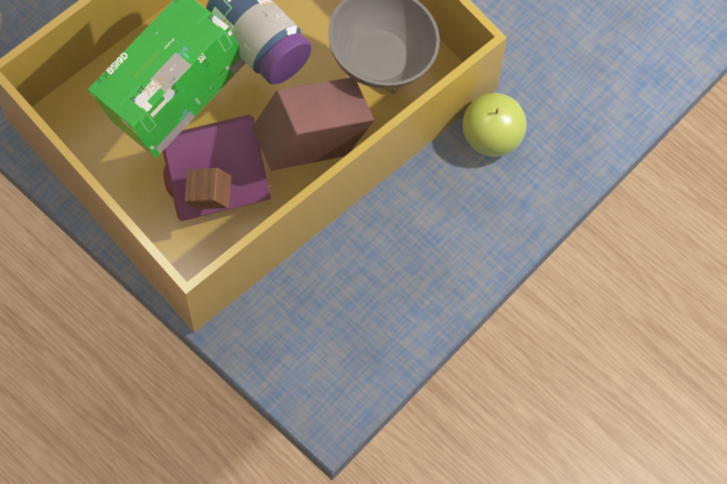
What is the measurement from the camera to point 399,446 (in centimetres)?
287.5

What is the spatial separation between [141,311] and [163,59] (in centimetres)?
109.7

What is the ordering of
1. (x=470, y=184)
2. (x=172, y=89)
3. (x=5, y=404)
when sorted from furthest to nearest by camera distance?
(x=5, y=404) > (x=470, y=184) > (x=172, y=89)

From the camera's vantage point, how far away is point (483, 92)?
6.650 feet

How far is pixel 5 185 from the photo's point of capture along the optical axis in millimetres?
3003

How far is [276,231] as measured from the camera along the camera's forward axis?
6.218 feet

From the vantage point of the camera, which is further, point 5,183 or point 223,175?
point 5,183

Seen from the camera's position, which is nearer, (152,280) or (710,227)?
(152,280)

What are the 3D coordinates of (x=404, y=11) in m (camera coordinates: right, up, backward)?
(0.041, 0.227, -1.974)

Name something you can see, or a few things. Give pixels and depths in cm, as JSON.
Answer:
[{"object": "box", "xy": [222, 153], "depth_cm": 195.9}, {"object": "cube", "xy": [207, 188], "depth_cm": 191.7}]

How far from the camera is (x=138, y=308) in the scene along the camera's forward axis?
115.76 inches

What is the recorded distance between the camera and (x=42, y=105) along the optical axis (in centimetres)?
203.5

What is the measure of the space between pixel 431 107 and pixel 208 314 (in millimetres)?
295

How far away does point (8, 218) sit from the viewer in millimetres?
2985

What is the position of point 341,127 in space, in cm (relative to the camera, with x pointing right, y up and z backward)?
(-2.1, 11.0, -191.8)

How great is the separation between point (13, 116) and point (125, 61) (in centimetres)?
15.8

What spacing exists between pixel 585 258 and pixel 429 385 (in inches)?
12.02

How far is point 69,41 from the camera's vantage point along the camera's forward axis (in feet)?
6.495
